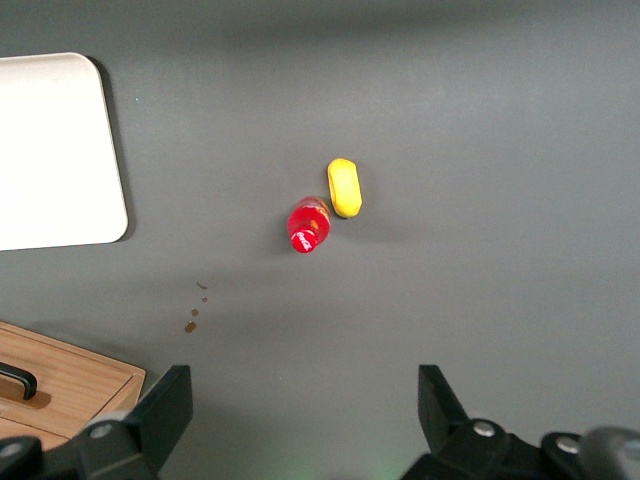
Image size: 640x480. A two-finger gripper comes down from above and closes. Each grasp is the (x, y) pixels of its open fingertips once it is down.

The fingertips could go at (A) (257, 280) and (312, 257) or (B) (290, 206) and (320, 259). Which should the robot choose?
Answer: B

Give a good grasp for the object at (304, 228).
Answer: [[286, 209], [329, 248]]

